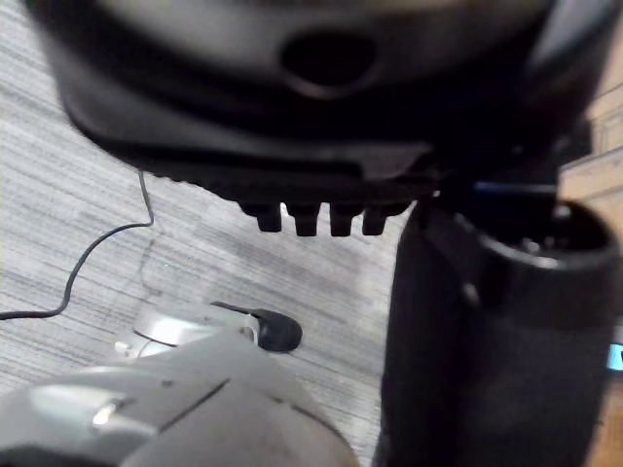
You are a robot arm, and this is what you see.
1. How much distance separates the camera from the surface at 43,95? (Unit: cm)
51.1 cm.
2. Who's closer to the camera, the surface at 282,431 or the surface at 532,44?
The surface at 532,44.
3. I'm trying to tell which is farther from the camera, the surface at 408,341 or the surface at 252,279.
The surface at 252,279.
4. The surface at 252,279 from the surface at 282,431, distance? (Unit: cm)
51.8 cm.
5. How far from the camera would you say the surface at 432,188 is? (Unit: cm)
6.1 cm.
